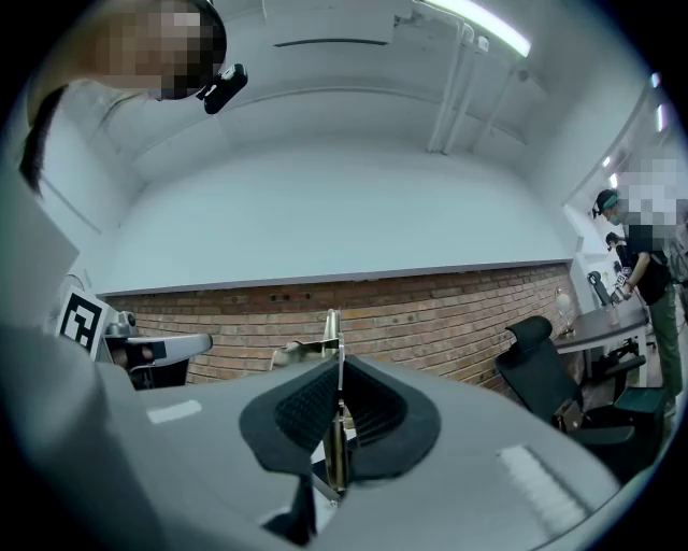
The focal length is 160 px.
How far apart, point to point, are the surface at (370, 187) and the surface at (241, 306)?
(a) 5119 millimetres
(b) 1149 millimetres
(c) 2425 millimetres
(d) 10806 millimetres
b
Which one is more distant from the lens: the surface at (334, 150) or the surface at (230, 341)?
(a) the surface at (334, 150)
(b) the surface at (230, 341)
a
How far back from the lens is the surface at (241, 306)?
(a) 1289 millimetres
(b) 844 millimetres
b
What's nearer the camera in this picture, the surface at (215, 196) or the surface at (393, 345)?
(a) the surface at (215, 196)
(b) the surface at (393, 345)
b
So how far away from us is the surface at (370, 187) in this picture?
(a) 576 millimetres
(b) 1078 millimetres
b
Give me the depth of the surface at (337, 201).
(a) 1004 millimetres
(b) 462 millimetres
a
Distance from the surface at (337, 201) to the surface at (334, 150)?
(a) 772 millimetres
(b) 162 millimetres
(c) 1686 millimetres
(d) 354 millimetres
a
